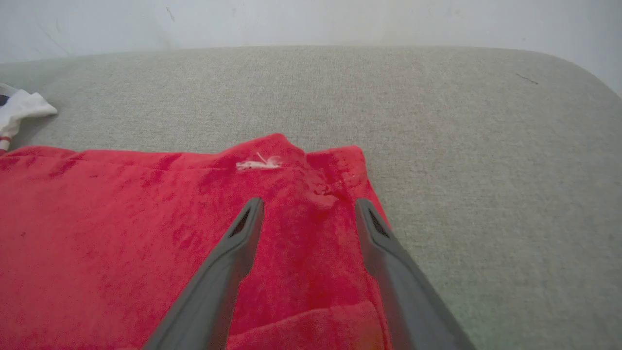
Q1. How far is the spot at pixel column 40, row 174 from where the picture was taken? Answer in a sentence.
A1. The camera sees the spot at pixel column 40, row 174 at a depth of 6.0 inches.

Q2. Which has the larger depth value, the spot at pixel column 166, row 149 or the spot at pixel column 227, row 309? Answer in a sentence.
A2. Comparing the spot at pixel column 166, row 149 with the spot at pixel column 227, row 309, the object at greater depth is the spot at pixel column 166, row 149.

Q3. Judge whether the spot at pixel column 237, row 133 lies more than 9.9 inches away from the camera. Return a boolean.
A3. False

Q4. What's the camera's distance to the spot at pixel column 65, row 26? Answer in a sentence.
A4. From the lens, the spot at pixel column 65, row 26 is about 16.0 inches away.

